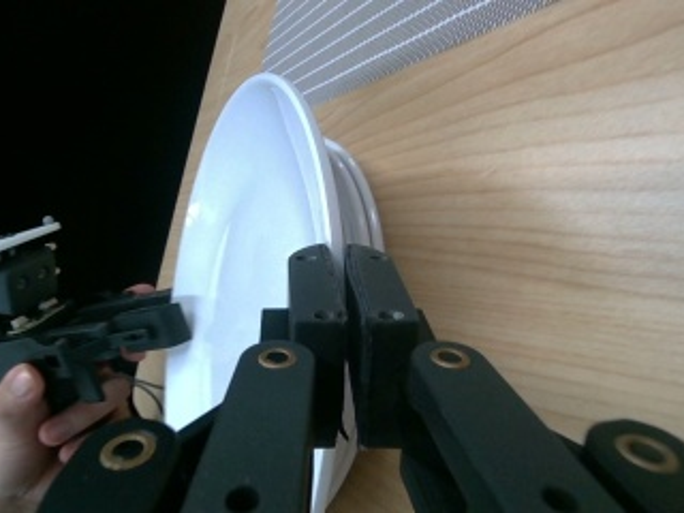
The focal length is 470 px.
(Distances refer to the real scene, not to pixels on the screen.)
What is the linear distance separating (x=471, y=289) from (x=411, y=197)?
1.96 inches

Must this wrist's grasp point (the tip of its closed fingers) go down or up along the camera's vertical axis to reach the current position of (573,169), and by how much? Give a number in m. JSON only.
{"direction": "up", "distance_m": 0.030}

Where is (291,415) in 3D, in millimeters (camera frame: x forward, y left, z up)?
(58, 6, -20)

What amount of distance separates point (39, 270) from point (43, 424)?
0.097 metres

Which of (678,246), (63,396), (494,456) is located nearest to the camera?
(494,456)

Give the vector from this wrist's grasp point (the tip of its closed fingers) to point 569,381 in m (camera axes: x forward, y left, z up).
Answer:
(0.010, -0.059, -0.025)

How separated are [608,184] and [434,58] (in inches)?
3.83

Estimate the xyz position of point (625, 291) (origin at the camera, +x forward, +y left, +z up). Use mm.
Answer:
(117, -67, -8)

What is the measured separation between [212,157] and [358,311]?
7.14 inches

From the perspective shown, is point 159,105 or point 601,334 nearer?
point 601,334

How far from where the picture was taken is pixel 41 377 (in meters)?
0.245

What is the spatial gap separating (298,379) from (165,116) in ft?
4.132

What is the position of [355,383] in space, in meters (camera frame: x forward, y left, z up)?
(0.082, -0.002, -0.022)

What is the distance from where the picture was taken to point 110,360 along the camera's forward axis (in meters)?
0.274

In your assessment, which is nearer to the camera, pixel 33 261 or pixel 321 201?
pixel 321 201

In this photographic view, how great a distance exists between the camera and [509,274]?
0.143 metres

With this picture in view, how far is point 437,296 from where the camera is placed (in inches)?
6.49

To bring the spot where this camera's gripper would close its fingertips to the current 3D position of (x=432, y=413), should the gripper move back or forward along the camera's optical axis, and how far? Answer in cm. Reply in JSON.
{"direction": "back", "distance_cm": 4.9}

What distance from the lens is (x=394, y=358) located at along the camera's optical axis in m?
0.078

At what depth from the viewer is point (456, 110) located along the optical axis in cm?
17.7

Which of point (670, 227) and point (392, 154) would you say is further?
point (392, 154)

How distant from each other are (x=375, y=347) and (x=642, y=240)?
78mm

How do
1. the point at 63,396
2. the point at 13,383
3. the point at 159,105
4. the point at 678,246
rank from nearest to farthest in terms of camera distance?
the point at 678,246
the point at 13,383
the point at 63,396
the point at 159,105

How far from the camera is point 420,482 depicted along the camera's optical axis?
7.1cm

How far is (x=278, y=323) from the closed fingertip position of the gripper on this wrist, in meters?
0.028

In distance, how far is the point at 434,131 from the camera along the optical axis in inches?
7.25

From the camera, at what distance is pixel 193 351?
0.254 metres
